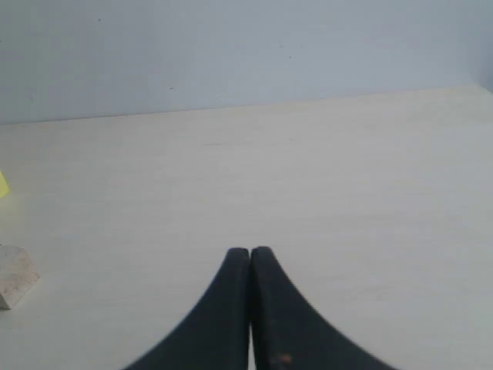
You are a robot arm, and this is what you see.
Q: lateral offset of the wooden cube @ 15,276 from the end effector's fingertips. [mm] Count right as positive. -205
Depth estimate for the wooden cube @ 15,276, please. [mm] 342
